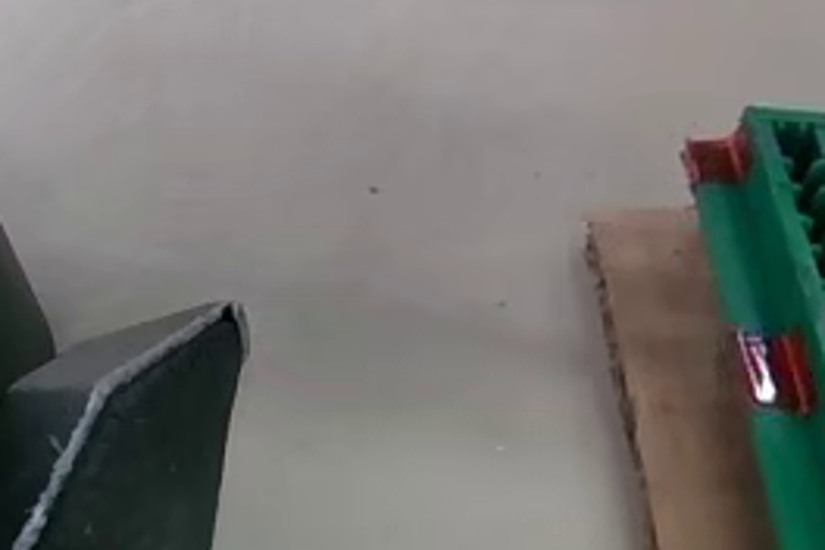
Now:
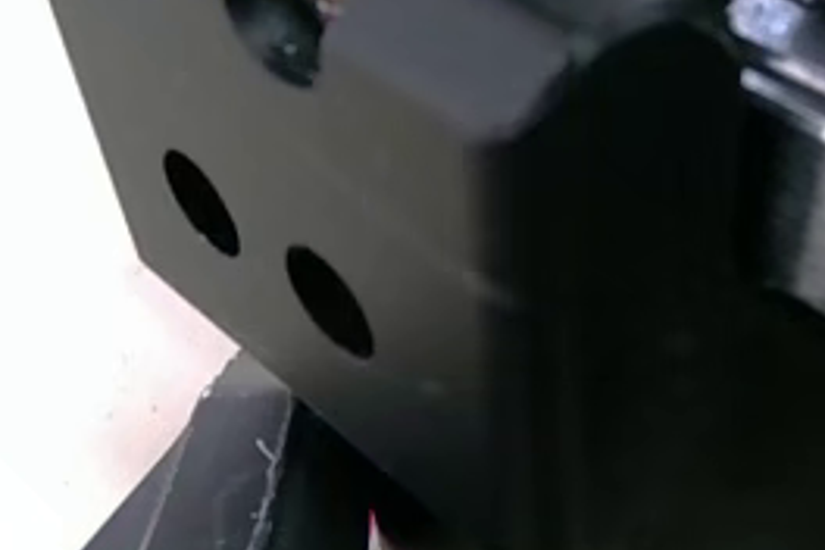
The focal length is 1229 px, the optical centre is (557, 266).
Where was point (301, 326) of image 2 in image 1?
out of view
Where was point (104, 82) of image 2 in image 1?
out of view
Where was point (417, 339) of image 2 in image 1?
out of view
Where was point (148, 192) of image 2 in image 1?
out of view
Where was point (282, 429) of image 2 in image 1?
on the gripper
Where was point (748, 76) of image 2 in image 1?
out of view
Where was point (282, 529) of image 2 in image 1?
on the gripper
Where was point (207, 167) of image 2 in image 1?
out of view
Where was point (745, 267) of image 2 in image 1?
out of view
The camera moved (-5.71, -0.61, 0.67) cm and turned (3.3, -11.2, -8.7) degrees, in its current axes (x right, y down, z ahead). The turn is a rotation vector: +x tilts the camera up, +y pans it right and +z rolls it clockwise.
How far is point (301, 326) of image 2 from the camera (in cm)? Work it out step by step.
Match in image 1: out of view, so can't triangulate
Depth by eye: about 6.0 cm
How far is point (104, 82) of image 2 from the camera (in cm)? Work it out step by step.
Match in image 1: out of view, so can't triangulate
Depth by eye: about 6.3 cm
